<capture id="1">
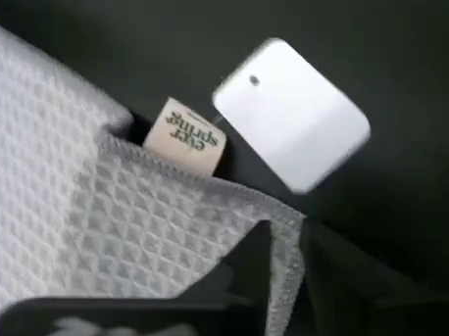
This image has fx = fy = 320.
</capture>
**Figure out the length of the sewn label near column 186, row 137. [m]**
About 0.026m

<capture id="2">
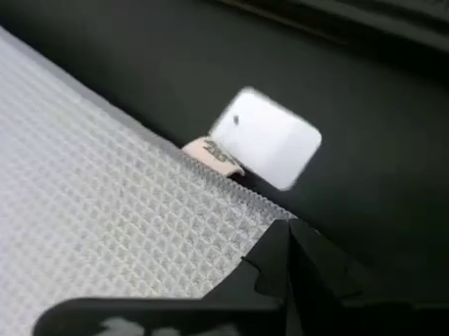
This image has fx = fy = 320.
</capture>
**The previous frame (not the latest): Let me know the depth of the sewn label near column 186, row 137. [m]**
About 0.111m

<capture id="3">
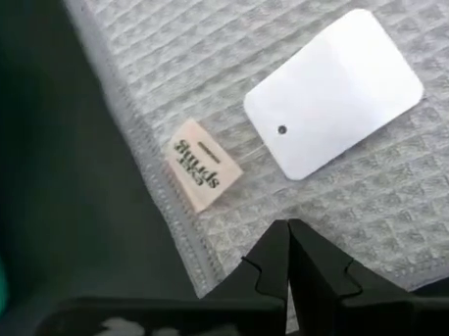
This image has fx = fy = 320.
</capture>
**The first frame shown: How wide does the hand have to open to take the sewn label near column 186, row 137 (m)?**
About 0.018m

